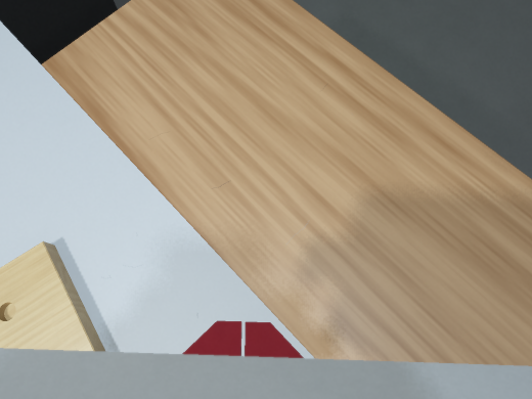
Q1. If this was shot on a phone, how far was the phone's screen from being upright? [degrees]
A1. 74°

